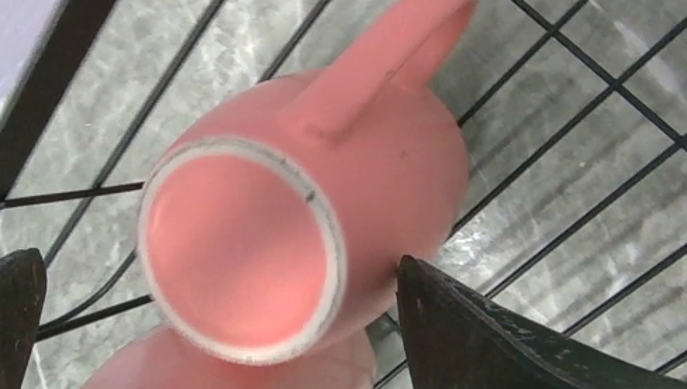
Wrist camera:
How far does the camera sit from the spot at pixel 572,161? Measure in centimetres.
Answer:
Approximately 23.7 cm.
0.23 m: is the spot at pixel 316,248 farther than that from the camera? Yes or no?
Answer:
No.
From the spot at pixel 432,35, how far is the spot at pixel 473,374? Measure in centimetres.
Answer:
Approximately 10.1 cm.
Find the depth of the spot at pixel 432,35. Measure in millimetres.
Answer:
Approximately 174 mm.
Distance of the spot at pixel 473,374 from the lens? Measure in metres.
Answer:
Approximately 0.104 m.
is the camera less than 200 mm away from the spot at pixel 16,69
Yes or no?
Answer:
No.
